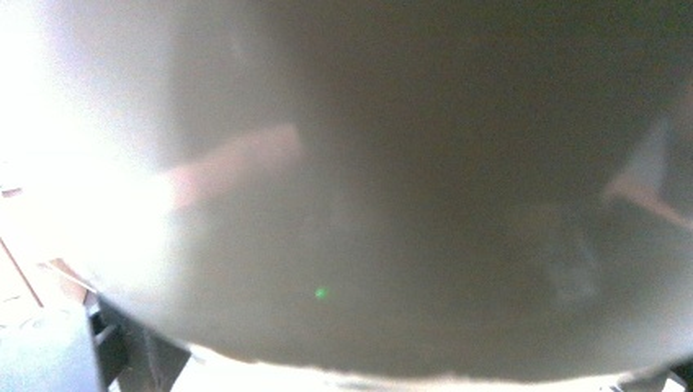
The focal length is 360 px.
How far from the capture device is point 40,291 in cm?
120.9

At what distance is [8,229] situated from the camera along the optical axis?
3.622 ft

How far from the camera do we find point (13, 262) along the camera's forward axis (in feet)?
3.731

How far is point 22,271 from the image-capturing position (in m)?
1.160
